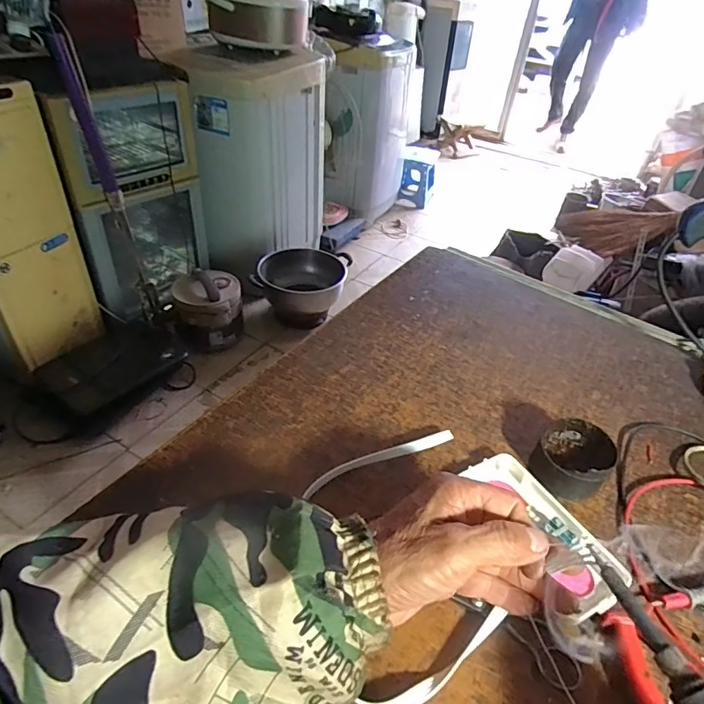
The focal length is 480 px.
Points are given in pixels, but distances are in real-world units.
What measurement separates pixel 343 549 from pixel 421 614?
0.099 m

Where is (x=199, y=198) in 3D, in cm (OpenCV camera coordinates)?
(-49.2, -49.4, 155.9)

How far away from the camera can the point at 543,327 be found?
1.894 ft

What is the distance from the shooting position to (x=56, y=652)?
0.221m

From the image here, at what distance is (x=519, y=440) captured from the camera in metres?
0.442

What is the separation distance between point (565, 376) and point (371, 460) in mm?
249

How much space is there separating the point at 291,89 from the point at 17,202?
35.65 inches

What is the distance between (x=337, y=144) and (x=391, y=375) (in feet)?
6.014

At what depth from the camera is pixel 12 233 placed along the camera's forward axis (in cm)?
106.6

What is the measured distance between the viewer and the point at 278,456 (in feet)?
1.305

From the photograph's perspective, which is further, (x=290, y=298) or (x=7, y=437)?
(x=290, y=298)

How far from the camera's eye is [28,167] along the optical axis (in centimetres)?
105.4

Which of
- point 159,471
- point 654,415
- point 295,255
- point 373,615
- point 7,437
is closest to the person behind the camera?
point 373,615

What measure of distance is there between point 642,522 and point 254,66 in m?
1.574

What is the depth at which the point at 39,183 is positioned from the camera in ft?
3.613

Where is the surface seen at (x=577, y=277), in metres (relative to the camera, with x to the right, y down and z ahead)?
(0.835, -0.276, 1.794)

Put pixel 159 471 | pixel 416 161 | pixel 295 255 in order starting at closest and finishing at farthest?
pixel 159 471, pixel 295 255, pixel 416 161

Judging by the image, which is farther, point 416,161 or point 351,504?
point 416,161

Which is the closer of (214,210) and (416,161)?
(214,210)

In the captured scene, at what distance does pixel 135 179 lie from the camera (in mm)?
1338

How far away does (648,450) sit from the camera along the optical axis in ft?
1.458

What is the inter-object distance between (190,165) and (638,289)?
158.1cm

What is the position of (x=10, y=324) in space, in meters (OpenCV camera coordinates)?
(-0.799, -0.063, 1.132)
